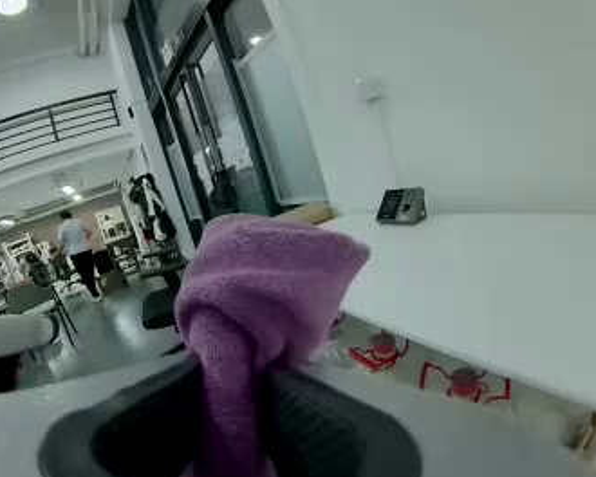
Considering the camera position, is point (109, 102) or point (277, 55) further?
point (109, 102)

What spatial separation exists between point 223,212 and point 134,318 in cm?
158.1

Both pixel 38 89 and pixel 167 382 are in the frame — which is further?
pixel 38 89

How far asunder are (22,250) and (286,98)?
17.812 feet

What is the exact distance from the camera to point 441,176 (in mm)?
979

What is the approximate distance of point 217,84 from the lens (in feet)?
7.84

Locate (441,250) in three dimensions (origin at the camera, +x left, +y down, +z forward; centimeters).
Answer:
(-36.1, 3.1, 68.2)

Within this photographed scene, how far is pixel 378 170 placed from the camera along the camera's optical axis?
46.29 inches

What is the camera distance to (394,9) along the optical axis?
81.8 cm

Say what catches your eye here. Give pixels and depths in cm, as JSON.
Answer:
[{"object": "purple cloth", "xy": [255, 289], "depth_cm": 9.7}]

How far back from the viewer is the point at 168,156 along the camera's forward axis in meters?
4.13

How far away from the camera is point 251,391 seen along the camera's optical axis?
9.5 centimetres

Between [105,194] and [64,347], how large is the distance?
129.93 inches

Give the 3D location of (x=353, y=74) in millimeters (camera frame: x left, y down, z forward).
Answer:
(-258, -677, 1067)

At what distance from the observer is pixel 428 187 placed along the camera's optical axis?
103.3cm

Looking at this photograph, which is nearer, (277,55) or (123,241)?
(277,55)

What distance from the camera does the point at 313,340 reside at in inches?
4.26

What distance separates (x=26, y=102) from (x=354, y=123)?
19.647 feet
